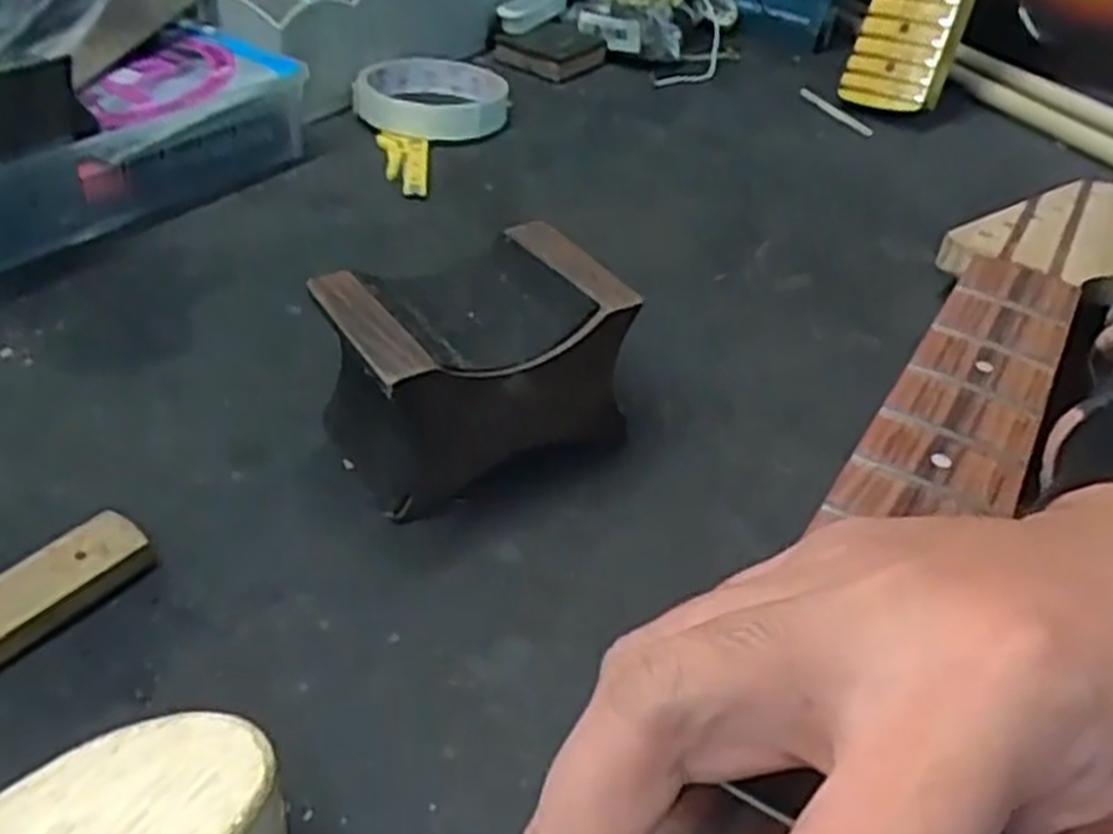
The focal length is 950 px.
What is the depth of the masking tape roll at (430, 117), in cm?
54.4
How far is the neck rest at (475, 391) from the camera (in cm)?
32.4
